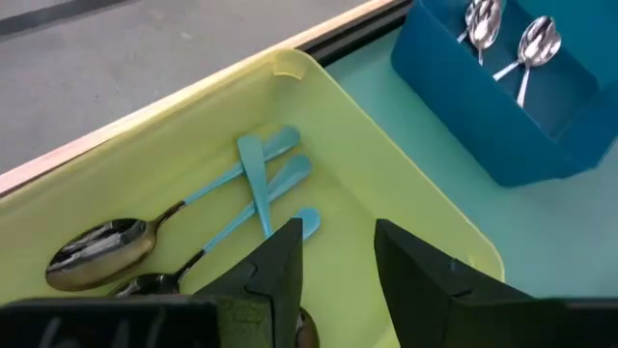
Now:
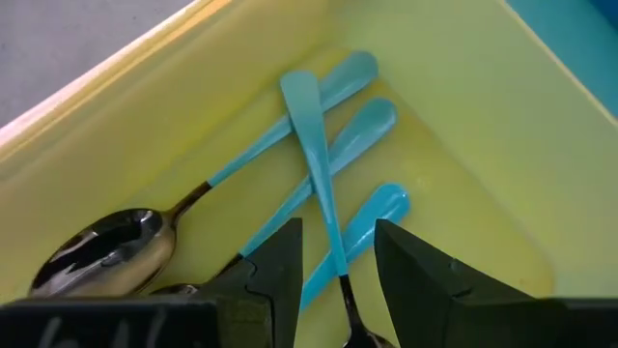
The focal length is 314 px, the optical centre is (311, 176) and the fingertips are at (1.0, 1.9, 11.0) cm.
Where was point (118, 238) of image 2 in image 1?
[114, 235]
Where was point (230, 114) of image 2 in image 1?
[202, 158]
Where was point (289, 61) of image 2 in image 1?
[242, 129]
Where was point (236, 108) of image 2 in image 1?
[206, 155]
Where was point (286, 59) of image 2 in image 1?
[240, 128]
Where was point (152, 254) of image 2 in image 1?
[138, 247]
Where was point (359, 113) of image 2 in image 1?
[288, 163]
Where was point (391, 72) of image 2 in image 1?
[309, 140]
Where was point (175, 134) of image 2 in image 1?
[166, 166]
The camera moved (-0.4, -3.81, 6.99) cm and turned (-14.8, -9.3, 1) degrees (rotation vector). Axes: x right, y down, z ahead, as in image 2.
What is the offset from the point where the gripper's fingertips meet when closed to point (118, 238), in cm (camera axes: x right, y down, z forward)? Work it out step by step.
Match in image 1: (114, 235)
Lens distortion: small
Without the rotation = (114, 235) rotated by (14.8, 9.3, -1) degrees = (182, 154)
Shift in y = 154 − 238 = -84 px
Pixels from centre = 154 − 176 = -22 px
Depth = (focal length × move down − pixels from centre × move ahead) ÷ shift = (314 × (-3.81) − (-22) × 6.99) ÷ (-84) = (-1196.34 − (-153.78)) ÷ (-84) = -1042.56 ÷ (-84) = 12.4 cm
Right of the camera = (x − centre x) × depth ÷ focal length = (118 − 311) × 12.4 ÷ 314 = -7.6 cm
Down from the camera = (y − centre y) × depth ÷ focal length = (238 − 176) × 12.4 ÷ 314 = 2.4 cm
Offset = (right, down, depth) − fingertips = (-7.6, 2.4, 12.4) − (1.0, 1.9, 11.0) = (-8.6, 0.5, 1.4) cm
If I closed now, would that point be between the fingertips? no
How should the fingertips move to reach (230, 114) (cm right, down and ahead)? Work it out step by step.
Match in image 1: (202, 158)
Lens distortion: small
Without the rotation = (202, 158) rotated by (14.8, 9.3, -1) degrees = (252, 77)
Shift in y = 77 − 114 = -37 px
Pixels from centre = 77 − 176 = -99 px
Depth = (focal length × move down − pixels from centre × move ahead) ÷ shift = (314 × (-3.81) − (-99) × 6.99) ÷ (-37) = (-1196.34 − (-692.01)) ÷ (-37) = -504.33 ÷ (-37) = 13.6 cm
Right of the camera = (x − centre x) × depth ÷ focal length = (230 − 311) × 13.6 ÷ 314 = -3.5 cm
Down from the camera = (y − centre y) × depth ÷ focal length = (114 − 176) × 13.6 ÷ 314 = -2.7 cm
Offset = (right, down, depth) − fingertips = (-3.5, -2.7, 13.6) − (1.0, 1.9, 11.0) = (-4.5, -4.6, 2.6) cm
If I closed now, would that point be between the fingertips? no
